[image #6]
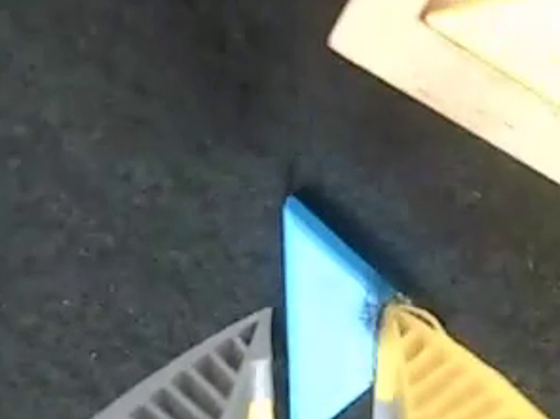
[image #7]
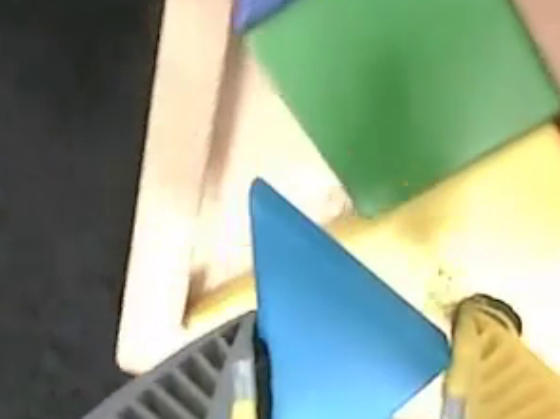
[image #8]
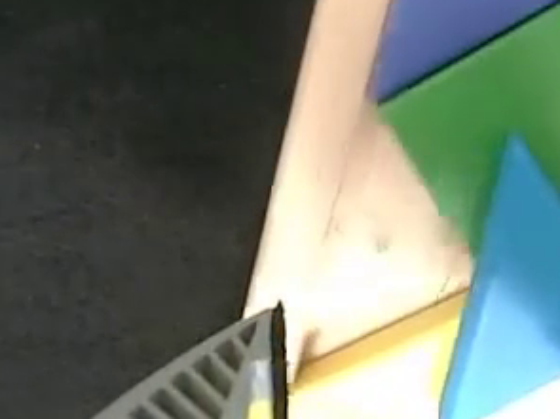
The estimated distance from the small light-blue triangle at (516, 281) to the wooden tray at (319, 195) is 3.0 centimetres.
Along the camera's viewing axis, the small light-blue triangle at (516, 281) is 11.8 centimetres out.
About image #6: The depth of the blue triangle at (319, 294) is 14.4 centimetres.
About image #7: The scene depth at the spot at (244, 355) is 11.3 centimetres.
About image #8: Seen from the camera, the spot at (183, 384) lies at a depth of 10.9 centimetres.
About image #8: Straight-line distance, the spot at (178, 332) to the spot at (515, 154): 6.0 centimetres.
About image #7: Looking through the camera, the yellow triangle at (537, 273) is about 14.1 centimetres away.
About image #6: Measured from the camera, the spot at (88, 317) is 15.9 centimetres away.
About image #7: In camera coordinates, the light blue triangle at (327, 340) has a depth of 11.5 centimetres.
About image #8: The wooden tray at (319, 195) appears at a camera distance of 12.4 centimetres.
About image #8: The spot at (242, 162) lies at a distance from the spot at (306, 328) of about 2.9 centimetres.
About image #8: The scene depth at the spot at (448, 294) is 13.2 centimetres.
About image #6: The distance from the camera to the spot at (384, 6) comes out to 12.8 centimetres.
